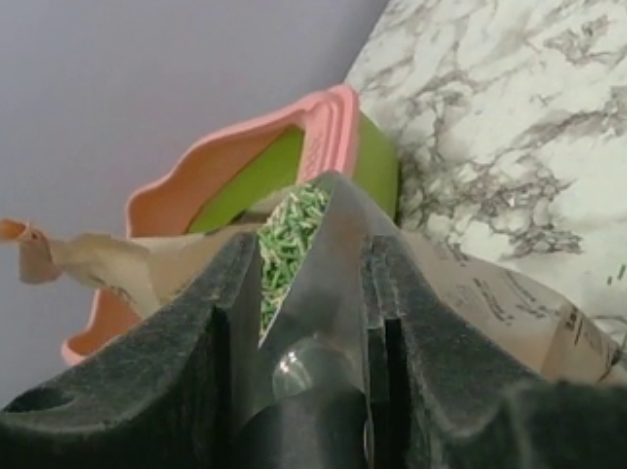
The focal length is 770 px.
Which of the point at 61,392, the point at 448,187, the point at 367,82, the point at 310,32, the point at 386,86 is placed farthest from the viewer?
the point at 310,32

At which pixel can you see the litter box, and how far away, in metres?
(238, 176), 0.853 metres

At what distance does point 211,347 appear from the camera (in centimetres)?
9.6

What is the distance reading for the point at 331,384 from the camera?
0.402 feet

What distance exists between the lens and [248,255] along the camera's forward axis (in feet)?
0.426

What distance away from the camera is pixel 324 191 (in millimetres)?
191

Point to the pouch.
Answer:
[491, 300]

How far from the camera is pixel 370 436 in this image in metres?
0.113

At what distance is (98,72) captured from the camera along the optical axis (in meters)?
0.898

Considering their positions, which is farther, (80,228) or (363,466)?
(80,228)

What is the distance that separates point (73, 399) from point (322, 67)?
3.102 feet

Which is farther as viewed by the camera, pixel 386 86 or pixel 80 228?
pixel 80 228

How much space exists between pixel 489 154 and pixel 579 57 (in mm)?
100

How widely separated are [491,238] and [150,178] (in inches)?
20.47

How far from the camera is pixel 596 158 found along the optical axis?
48.1cm

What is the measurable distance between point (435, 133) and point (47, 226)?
0.483 m

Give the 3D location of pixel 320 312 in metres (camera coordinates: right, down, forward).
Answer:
(0.001, 0.015, 0.151)

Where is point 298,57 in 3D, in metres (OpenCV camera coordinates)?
(-0.019, -0.229, 0.977)

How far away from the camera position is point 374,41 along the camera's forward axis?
0.948 metres
